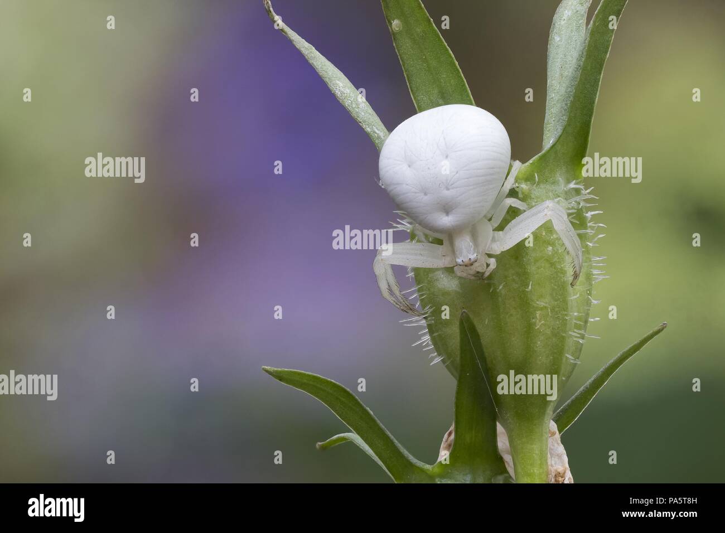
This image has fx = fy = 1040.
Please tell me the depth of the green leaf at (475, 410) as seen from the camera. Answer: 5.6 cm
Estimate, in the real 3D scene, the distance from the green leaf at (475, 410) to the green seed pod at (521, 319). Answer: 0.6 cm
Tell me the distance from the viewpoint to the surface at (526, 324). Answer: 5.5 cm
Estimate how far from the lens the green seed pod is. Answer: 5.5 cm
